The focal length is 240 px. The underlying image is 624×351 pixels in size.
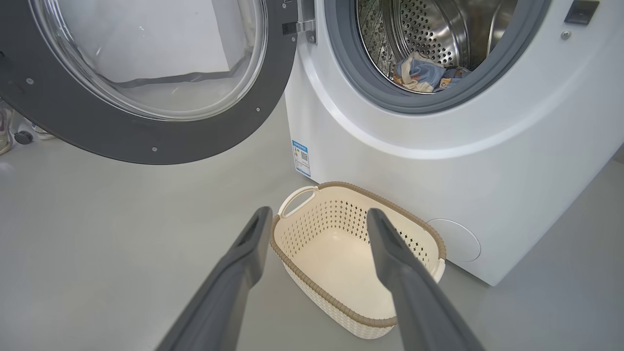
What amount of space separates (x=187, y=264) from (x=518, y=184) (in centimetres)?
62.0

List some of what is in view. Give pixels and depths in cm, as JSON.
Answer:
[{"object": "drum", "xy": [438, 29], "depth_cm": 57.0}]

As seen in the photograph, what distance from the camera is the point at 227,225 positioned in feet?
1.976

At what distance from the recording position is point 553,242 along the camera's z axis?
19.37 inches

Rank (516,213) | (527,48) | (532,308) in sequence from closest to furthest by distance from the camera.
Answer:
(527,48)
(516,213)
(532,308)

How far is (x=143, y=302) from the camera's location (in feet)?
1.548

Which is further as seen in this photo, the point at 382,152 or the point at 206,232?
the point at 206,232

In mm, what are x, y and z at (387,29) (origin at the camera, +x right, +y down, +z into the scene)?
(198, -377, 605)

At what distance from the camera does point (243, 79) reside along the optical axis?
422 millimetres

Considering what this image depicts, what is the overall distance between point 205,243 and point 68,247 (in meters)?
0.375

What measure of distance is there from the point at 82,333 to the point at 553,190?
2.635 feet

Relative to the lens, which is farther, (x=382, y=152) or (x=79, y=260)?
(x=79, y=260)

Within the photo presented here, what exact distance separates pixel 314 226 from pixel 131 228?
0.492 meters

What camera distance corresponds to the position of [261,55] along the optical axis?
416 millimetres

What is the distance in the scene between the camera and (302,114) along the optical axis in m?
0.569

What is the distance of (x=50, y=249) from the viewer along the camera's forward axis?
0.589m

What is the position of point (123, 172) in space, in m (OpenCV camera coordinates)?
(-0.652, -0.014, 0.816)

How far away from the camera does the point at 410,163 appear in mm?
419
